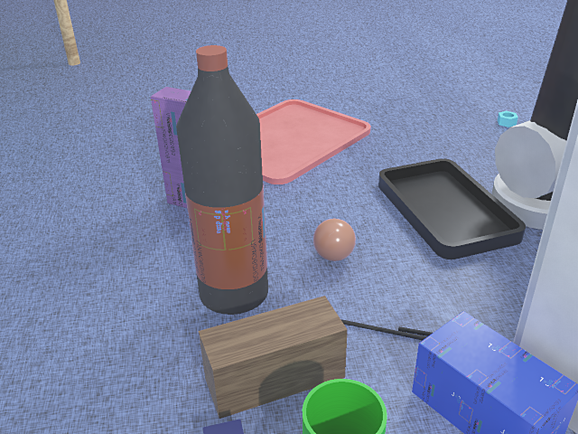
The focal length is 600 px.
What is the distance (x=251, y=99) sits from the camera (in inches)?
49.85

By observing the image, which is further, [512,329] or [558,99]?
[558,99]

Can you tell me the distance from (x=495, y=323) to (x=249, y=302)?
0.958ft

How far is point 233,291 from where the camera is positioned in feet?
2.331

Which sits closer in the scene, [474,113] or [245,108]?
[245,108]

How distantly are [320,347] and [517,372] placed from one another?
0.613 ft

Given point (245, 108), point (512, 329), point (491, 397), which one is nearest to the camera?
point (491, 397)

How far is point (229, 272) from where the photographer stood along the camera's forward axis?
0.694m

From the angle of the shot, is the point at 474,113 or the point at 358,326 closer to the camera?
the point at 358,326

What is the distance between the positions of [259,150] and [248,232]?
9.5cm

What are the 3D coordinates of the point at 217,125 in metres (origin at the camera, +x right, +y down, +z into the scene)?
(-0.071, -0.091, 0.598)

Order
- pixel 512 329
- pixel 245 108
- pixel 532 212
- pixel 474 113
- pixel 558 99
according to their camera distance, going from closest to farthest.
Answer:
pixel 245 108
pixel 512 329
pixel 558 99
pixel 532 212
pixel 474 113

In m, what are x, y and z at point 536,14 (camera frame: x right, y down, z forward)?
(0.710, -0.578, 1.727)

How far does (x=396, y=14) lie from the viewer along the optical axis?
1.763 meters

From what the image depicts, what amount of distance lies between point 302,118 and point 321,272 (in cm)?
46.7

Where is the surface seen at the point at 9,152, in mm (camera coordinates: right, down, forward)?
(-507, -117, 1092)

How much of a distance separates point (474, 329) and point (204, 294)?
0.316 m

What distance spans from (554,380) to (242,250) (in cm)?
34.1

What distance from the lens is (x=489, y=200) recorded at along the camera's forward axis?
0.897 m

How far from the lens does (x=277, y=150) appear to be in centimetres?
107.1

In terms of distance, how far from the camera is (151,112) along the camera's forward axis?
1.224 meters

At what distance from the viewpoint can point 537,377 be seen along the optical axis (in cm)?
54.9

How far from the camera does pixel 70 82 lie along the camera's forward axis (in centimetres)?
136.7
